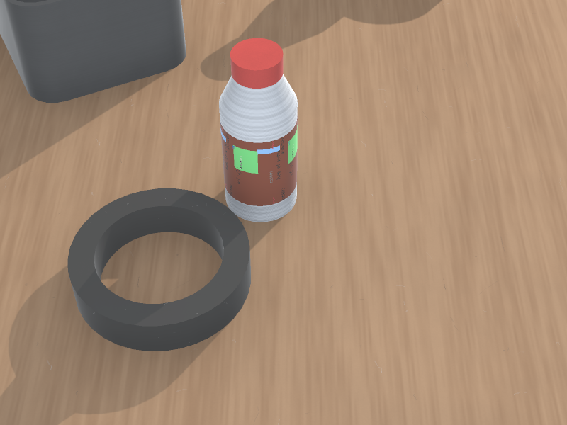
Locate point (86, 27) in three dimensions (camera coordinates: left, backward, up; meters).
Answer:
(0.137, -0.647, 0.128)

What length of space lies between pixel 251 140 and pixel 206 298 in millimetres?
96

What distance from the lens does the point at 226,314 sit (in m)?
0.535

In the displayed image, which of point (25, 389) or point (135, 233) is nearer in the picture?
point (25, 389)

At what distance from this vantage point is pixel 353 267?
0.572 meters

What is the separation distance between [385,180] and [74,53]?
0.236 metres

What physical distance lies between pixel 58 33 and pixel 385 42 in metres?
0.250

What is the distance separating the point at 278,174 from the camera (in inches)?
22.50

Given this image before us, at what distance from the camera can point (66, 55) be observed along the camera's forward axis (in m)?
0.655

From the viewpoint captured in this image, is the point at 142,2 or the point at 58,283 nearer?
the point at 58,283

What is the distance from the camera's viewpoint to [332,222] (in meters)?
0.598

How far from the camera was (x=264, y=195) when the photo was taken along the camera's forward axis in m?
0.580

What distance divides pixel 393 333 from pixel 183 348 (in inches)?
4.75

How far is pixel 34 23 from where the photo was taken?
62.9 cm

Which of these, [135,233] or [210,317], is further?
[135,233]

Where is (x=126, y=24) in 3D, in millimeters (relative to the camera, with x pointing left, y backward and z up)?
(111, -660, 133)

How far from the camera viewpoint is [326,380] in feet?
1.694
